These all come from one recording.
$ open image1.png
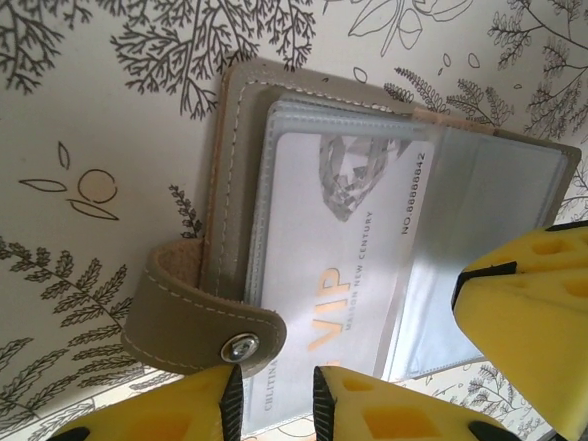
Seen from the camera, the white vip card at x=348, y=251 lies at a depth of 11.4 cm.
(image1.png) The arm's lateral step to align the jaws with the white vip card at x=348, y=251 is 2.1 cm right.
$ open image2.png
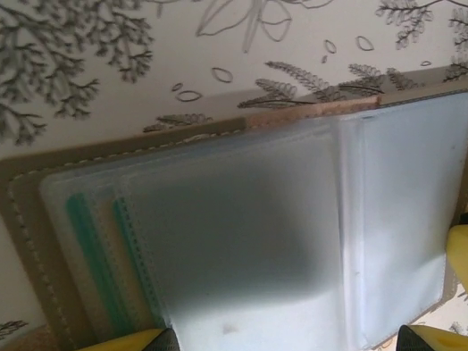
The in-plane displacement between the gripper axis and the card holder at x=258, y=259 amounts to 0.8 cm left and 1.5 cm up.
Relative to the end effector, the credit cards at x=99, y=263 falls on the left.
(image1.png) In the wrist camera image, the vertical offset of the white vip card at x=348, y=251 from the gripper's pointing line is 1.9 cm up.
